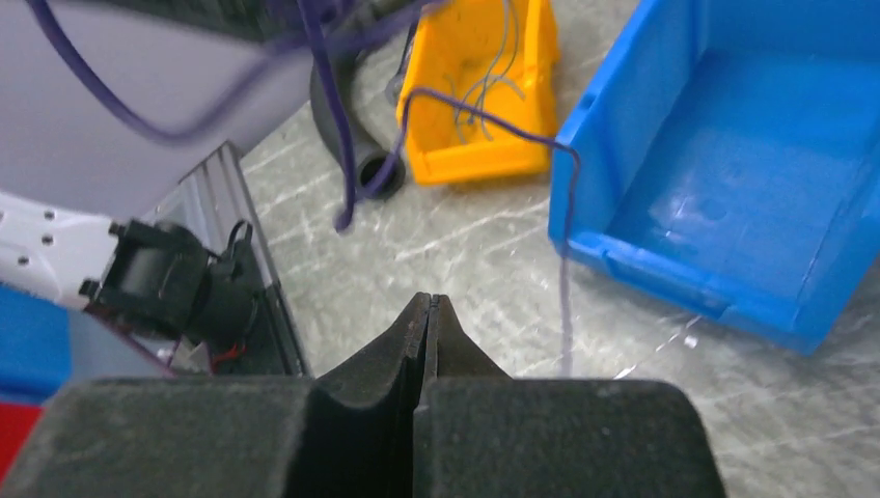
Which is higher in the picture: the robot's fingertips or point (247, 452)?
the robot's fingertips
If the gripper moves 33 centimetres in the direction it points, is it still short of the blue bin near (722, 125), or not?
no
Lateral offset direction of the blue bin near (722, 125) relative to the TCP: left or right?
right
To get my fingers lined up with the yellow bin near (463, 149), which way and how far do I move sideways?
right by 1.8 centimetres
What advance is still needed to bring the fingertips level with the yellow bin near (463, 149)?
22.5 centimetres
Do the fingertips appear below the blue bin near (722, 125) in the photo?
yes
